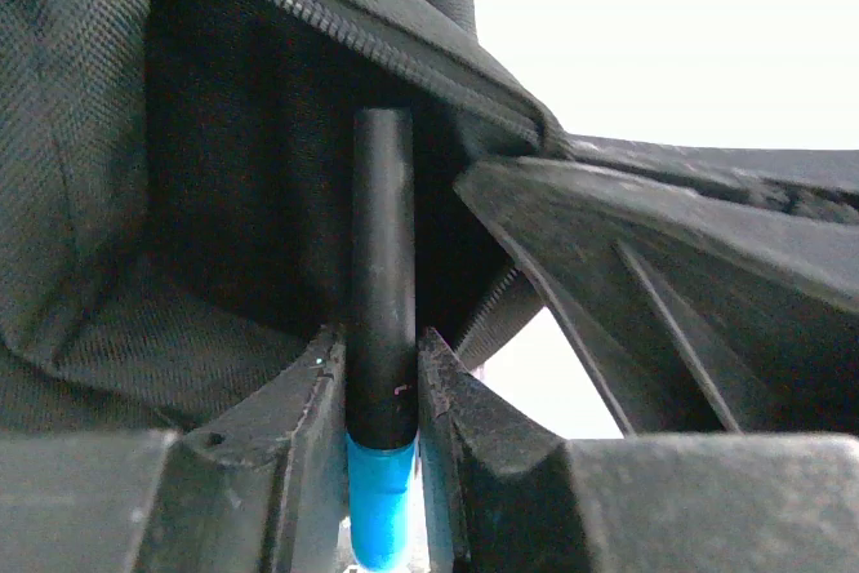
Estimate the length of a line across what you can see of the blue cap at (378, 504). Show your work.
Physical size ≈ 1.3 cm
Edges: (350, 502), (407, 506)
Size in the image = √((407 − 350)² + (506 − 502)²) = 57 px
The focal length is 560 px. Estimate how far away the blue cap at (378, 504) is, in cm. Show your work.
Depth = focal length × physical size / size in the image = 560 × 1.3 / 57 = 12.8 cm
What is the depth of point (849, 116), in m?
0.50
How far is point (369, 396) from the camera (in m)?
0.12
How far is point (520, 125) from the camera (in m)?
0.11
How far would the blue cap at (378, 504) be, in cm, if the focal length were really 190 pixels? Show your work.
Depth = focal length × physical size / size in the image = 190 × 1.3 / 57 = 4.3 cm
